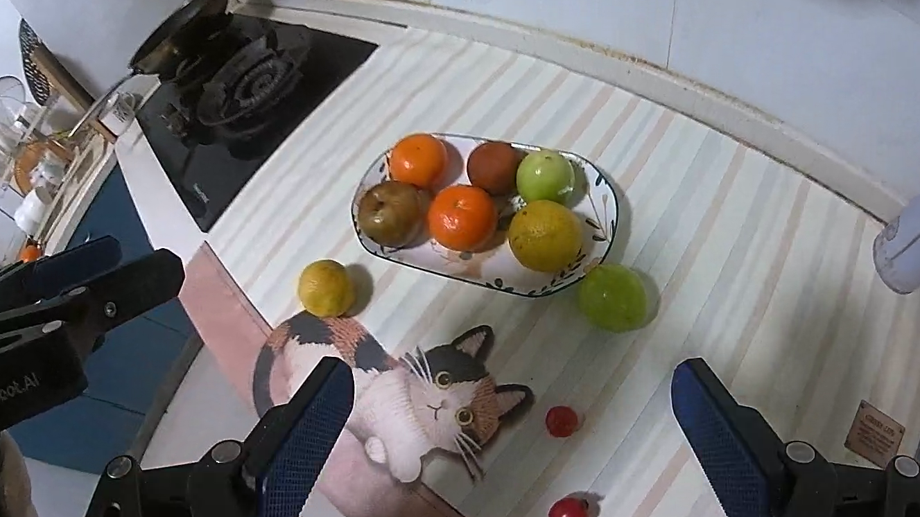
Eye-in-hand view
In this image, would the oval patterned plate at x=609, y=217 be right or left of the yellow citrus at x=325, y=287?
right
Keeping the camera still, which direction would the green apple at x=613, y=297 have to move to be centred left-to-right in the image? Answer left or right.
left
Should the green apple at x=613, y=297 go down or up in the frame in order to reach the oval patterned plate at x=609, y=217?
up
